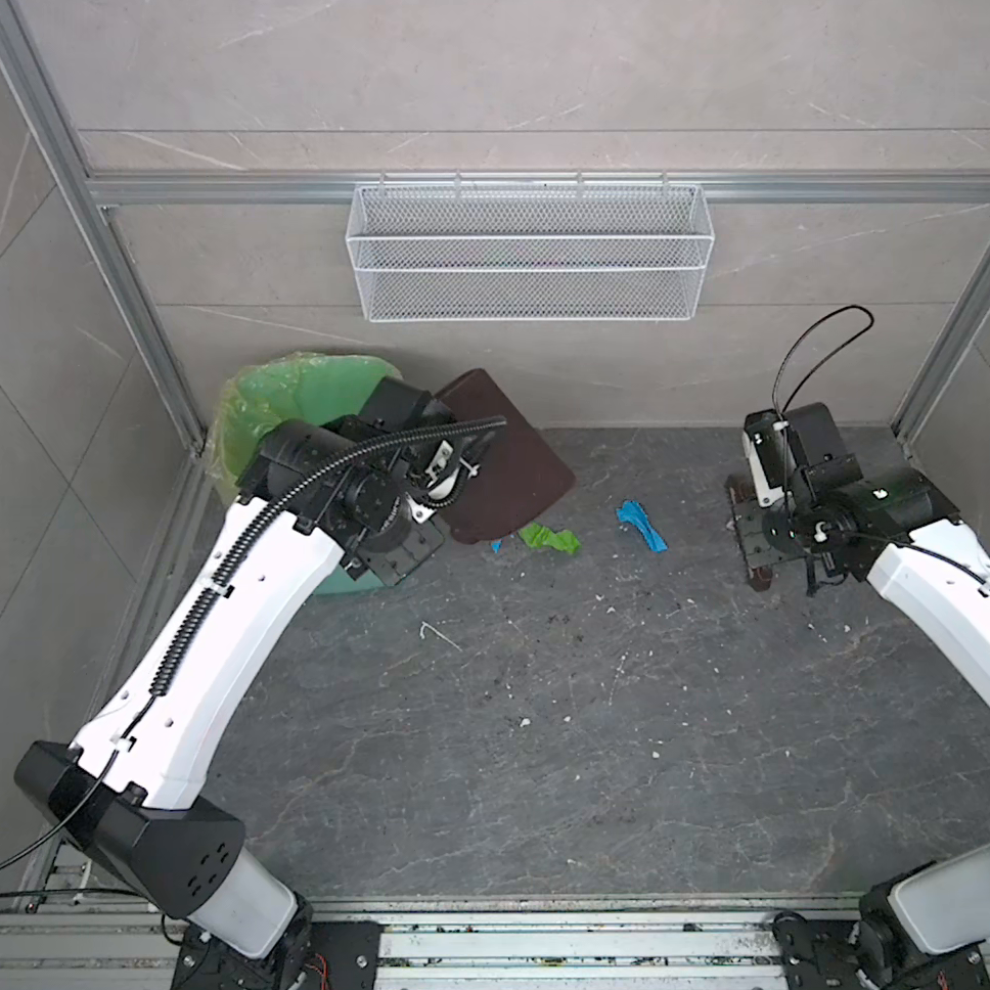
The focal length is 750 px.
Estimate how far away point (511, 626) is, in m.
1.002
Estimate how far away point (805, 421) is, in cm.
60.7
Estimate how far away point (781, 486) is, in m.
0.630
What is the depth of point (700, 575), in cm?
105.8
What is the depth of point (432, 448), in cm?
56.6
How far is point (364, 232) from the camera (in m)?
0.937
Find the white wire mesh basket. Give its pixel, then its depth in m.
(415, 254), 0.913 m
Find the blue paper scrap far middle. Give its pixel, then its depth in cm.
(632, 511), 110.7 cm
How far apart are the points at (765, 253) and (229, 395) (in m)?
0.734
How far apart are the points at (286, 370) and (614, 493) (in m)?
0.512
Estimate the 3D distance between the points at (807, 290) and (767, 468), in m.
0.552
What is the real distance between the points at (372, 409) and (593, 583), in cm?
58.3
